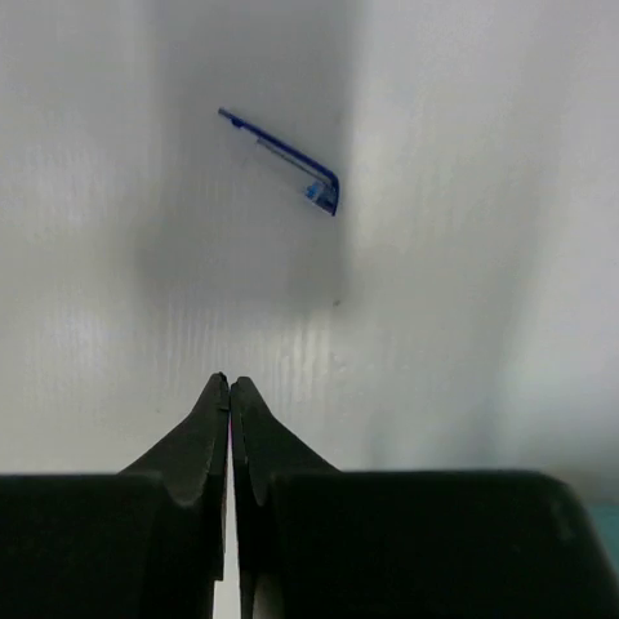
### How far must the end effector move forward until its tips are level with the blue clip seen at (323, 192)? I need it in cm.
Approximately 6.1 cm.

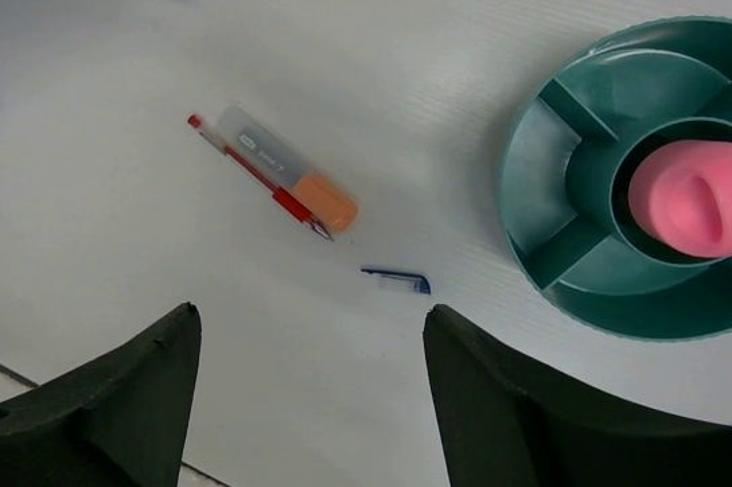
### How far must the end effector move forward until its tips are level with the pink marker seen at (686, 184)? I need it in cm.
Approximately 5.4 cm.

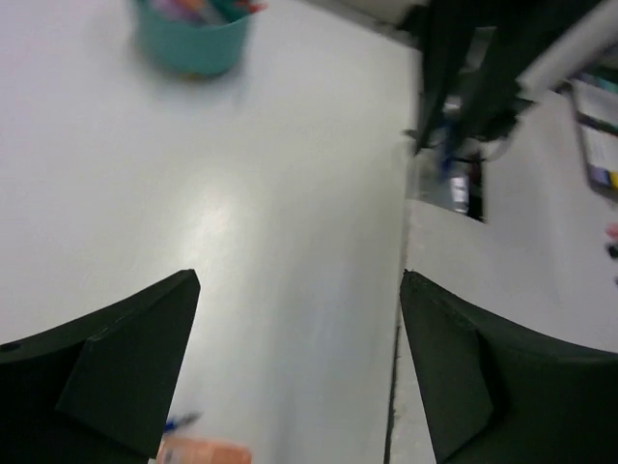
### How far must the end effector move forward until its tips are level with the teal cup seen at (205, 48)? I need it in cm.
Approximately 37.3 cm.

